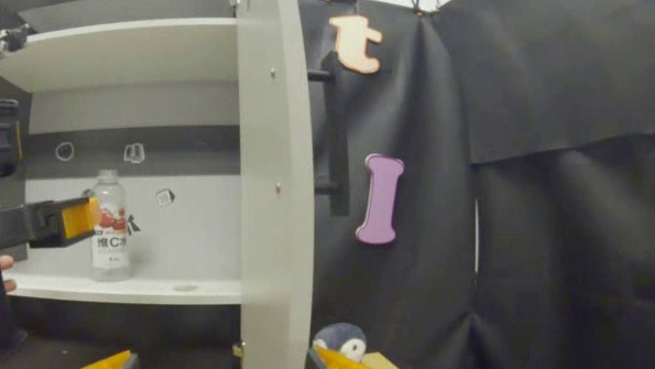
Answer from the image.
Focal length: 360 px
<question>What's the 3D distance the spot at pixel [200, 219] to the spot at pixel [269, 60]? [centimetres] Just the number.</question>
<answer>50.7</answer>
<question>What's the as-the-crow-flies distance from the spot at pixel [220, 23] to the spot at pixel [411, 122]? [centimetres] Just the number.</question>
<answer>77.7</answer>
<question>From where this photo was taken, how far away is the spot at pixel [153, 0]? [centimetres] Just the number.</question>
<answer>54.5</answer>
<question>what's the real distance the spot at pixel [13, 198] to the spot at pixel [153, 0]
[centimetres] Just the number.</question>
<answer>56.0</answer>
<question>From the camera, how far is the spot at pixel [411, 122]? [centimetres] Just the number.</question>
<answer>111.2</answer>
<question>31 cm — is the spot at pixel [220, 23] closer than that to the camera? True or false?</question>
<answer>False.</answer>
